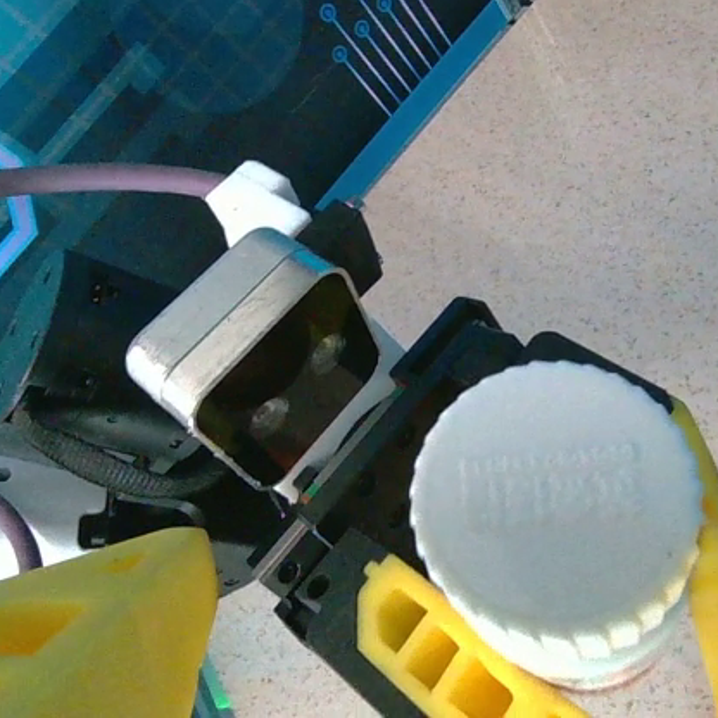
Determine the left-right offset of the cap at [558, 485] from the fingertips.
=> 1.5 cm to the right
